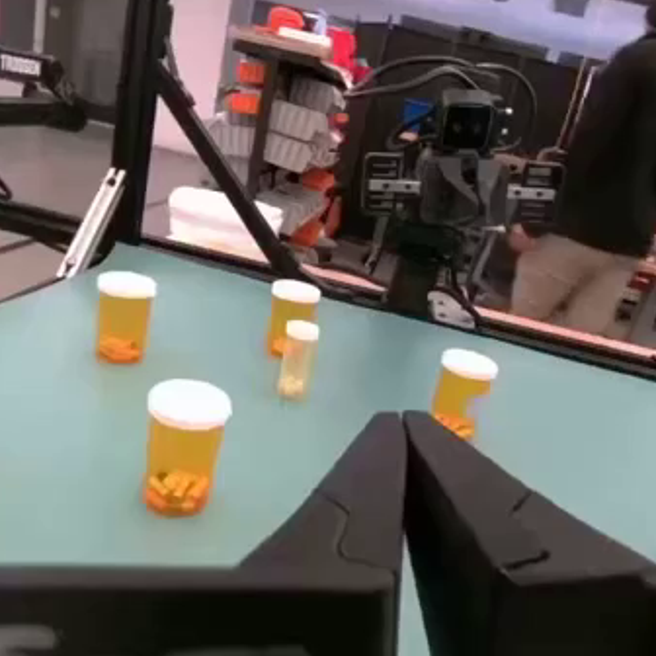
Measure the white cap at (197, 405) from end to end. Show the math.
True size ≈ 4.4 cm
Edge pixels: (149, 405), (231, 405)
Size in the image = 231 - 149 = 82 px
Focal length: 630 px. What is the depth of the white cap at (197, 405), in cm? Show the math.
Depth = focal length * true size / size in the image = 630 * 4.4 / 82 = 33.8 cm
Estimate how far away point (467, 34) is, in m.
4.335
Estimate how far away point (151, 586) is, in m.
0.034
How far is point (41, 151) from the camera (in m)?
4.154
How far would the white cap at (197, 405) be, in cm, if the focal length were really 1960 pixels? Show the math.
Depth = focal length * true size / size in the image = 1960 * 4.4 / 82 = 105.2 cm
